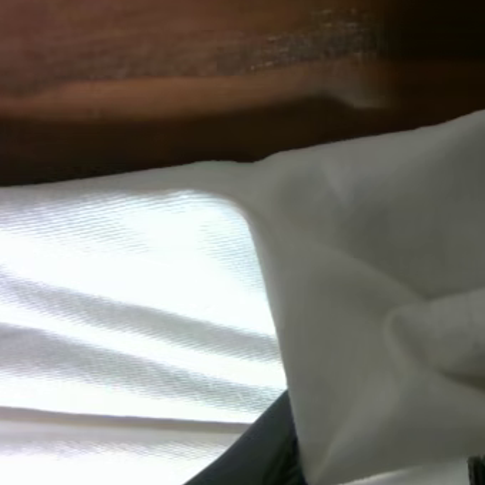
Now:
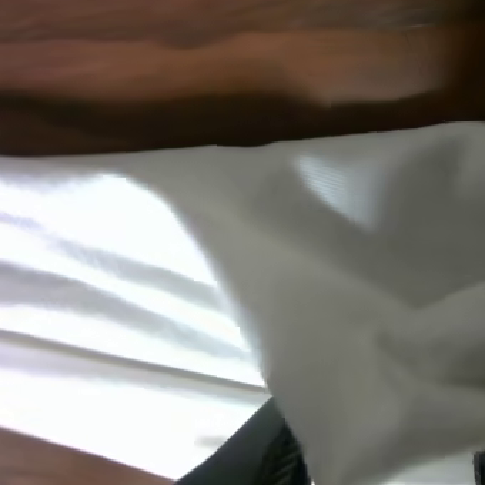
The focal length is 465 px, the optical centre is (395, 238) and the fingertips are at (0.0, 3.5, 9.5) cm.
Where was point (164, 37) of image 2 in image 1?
out of view
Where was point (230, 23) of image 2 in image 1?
[59, 73]
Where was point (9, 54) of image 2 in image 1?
out of view
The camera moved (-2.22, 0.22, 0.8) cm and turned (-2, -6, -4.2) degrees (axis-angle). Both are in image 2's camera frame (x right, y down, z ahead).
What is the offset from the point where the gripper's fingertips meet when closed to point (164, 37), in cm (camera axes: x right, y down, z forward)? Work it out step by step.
In image 1: out of view, so can't triangulate
Depth by eye ≈ 8.8 cm
Right of the camera = (x - centre x) * depth / focal length = (164 - 395) * 8.8 / 465 = -4.4 cm
Down from the camera = (y - centre y) * depth / focal length = (37 - 238) * 8.8 / 465 = -3.8 cm
Offset = (right, down, depth) - fingertips = (-4.4, -3.8, 8.8) - (0.0, 3.5, 9.5) = (-4.4, -7.3, -0.7) cm
Between the fingers? no
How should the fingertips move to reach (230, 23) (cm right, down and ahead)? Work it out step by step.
In image 1: (59, 73)
Lens distortion: small
With the camera's turn undone = (59, 73) rotated by (2, 6, 4.2) degrees = (137, 45)
Disparity in x = 137 - 230 = -93 px
Pixels from centre = 137 - 395 = -258 px
Depth = (focal length * move right - pixels from centre * move ahead) / disparity = (465 * (-2.22) - (-258) * 0.8) / (-93) = (-1032.3 - (-206.4)) / (-93) = -825.9 / (-93) = 8.9 cm
Right of the camera = (x - centre x) * depth / focal length = (230 - 395) * 8.9 / 465 = -3.2 cm
Down from the camera = (y - centre y) * depth / focal length = (23 - 238) * 8.9 / 465 = -4.1 cm
Offset = (right, down, depth) - fingertips = (-3.2, -4.1, 8.9) - (0.0, 3.5, 9.5) = (-3.2, -7.6, -0.6) cm
Between the fingers? no
